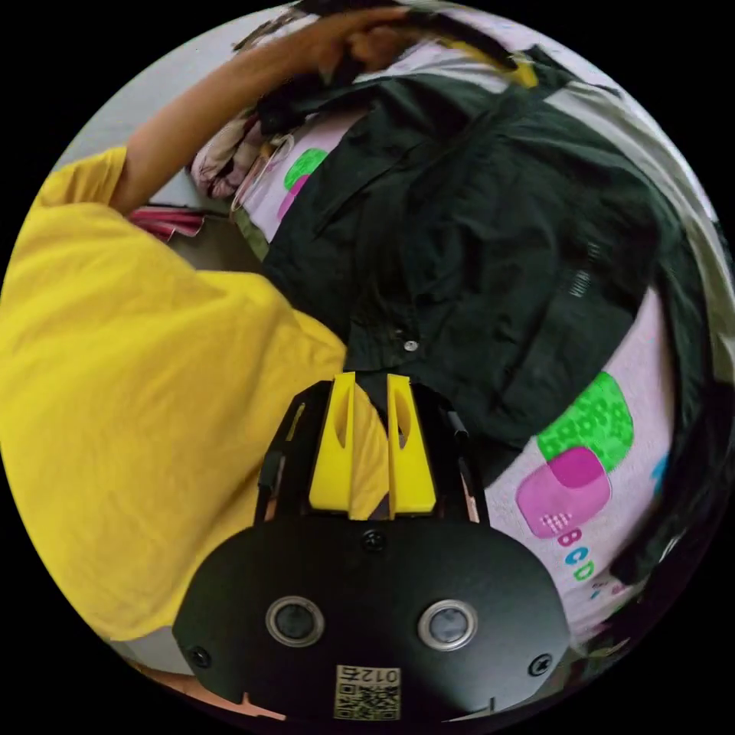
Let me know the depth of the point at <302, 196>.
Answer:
34.7 centimeters
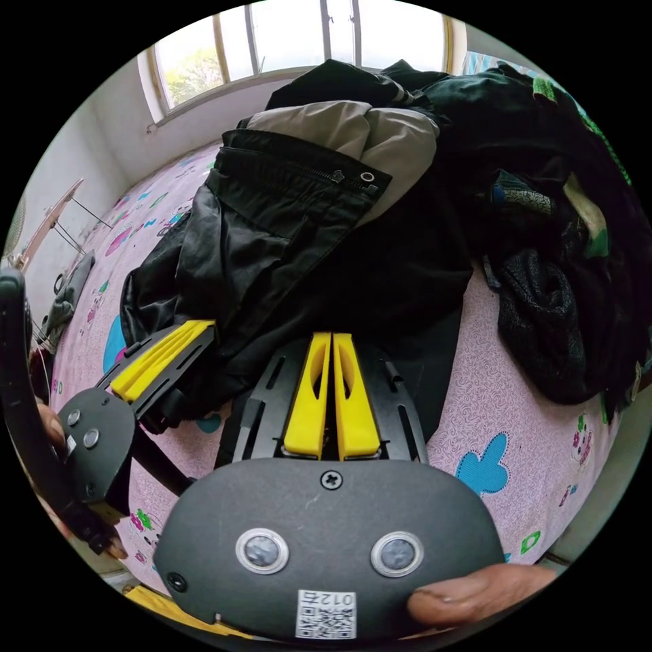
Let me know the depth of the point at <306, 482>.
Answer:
4.2 centimeters
